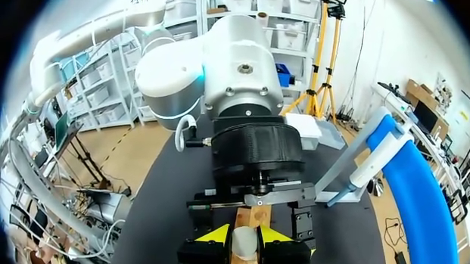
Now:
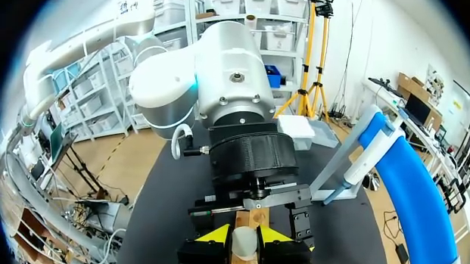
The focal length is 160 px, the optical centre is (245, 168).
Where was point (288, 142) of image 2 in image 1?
[295, 136]
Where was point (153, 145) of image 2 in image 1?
[158, 138]
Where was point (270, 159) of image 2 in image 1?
[275, 152]
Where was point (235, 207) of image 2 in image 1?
[235, 203]
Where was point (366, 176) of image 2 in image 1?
[371, 181]
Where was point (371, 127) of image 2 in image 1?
[380, 129]
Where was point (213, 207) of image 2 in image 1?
[213, 201]
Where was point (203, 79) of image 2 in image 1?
[210, 69]
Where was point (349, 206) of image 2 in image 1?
[352, 210]
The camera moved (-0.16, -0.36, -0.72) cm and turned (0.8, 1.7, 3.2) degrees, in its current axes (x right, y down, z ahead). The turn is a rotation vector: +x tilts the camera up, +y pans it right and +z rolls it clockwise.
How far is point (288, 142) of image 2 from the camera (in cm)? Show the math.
In image 1: (295, 136)
Lens distortion: small
Without the rotation = (295, 136) rotated by (-0.8, -1.7, -3.2) degrees = (288, 136)
Disparity in y = 136 − 142 = -6 px, too small to triangulate
Depth by eye ≈ 10.6 cm
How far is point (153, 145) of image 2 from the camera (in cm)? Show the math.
In image 1: (158, 138)
Lens distortion: too large to triangulate
Depth by eye ≈ 180.1 cm
